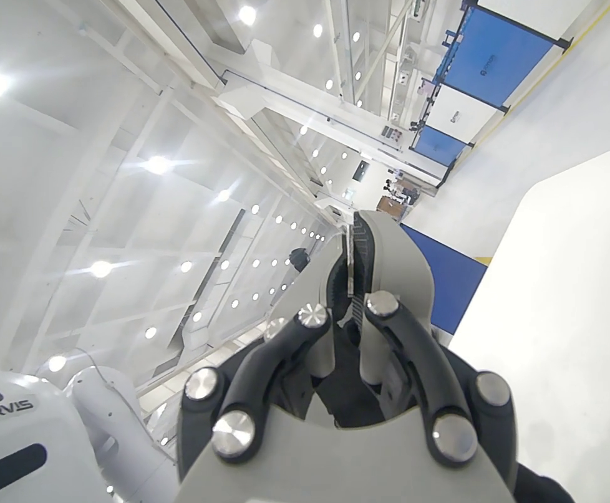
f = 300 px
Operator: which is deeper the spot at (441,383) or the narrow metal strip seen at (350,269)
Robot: The narrow metal strip seen at (350,269).
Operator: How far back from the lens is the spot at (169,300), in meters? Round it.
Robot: Roughly 4.72 meters.
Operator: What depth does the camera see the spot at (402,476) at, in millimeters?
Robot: Roughly 54 millimeters.
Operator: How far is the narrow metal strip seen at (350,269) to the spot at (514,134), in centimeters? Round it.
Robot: Roughly 364 centimeters.
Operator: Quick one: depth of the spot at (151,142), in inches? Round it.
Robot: Roughly 125 inches.
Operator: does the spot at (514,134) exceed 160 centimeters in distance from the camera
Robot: Yes.
